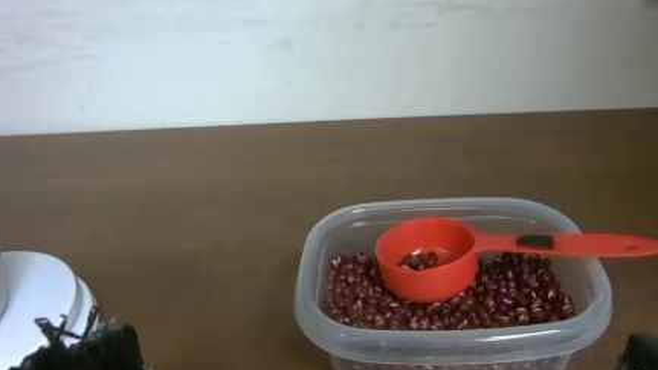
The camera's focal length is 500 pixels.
1. The spot at x=35, y=240 closer than the spot at x=493, y=60? True or false?
True
2. The spot at x=162, y=340 or the spot at x=86, y=80: which one is farther away from the camera?
spot at x=86, y=80
3. depth of the spot at x=329, y=271
Report lengths in m. A rough figure will do.
0.29
